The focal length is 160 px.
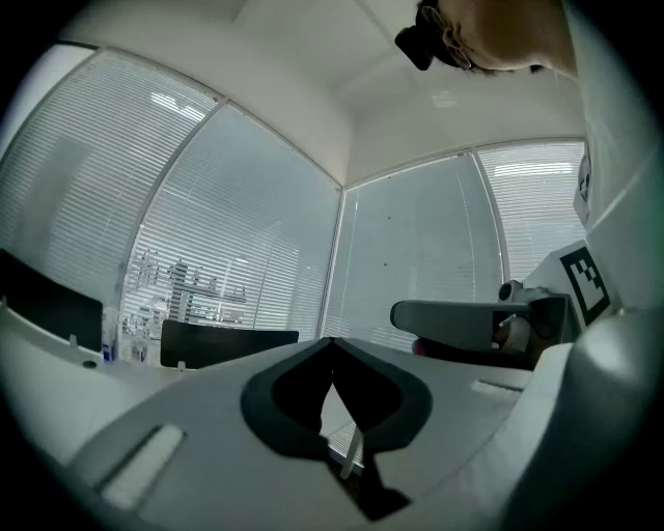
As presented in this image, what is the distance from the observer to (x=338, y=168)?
1.410m

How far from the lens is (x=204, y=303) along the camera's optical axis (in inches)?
24.13

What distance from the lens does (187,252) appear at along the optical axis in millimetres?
564

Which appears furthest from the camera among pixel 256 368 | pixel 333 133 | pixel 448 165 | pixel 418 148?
pixel 333 133

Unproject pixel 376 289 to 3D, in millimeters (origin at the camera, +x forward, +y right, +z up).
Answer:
(988, 278, -171)

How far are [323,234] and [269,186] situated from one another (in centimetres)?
54.2

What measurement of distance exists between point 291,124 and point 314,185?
0.546 metres

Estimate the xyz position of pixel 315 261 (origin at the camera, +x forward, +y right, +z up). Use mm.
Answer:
(1172, -131, 13)

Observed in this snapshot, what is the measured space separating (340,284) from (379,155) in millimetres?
1261

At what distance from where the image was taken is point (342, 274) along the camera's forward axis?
1.202 metres

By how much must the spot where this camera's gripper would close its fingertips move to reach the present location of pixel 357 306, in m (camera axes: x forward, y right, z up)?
(0.932, 0.157, -0.241)

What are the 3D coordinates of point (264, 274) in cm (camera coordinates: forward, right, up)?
(86.2, -40.1, -6.2)

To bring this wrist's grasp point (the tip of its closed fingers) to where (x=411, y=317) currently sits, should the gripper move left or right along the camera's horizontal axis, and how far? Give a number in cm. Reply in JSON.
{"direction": "right", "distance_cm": 4.8}

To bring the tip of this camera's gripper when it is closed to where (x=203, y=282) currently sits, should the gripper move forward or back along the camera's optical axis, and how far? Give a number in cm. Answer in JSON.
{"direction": "forward", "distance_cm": 50.8}

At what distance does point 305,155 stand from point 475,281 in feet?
4.725

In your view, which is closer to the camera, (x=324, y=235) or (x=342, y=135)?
(x=324, y=235)

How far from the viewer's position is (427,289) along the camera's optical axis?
0.784 m

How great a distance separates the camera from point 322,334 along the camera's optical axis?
1.160 metres

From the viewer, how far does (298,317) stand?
3.382 ft

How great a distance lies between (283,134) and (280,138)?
0.052m

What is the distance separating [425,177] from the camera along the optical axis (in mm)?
948

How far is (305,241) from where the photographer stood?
1.103m

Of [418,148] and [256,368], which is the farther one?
[418,148]

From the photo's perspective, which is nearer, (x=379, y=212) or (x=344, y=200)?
(x=379, y=212)

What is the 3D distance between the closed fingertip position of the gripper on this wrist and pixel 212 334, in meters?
0.818

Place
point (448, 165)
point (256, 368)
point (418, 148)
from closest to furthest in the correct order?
point (256, 368), point (448, 165), point (418, 148)

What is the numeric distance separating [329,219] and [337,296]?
64.4 cm
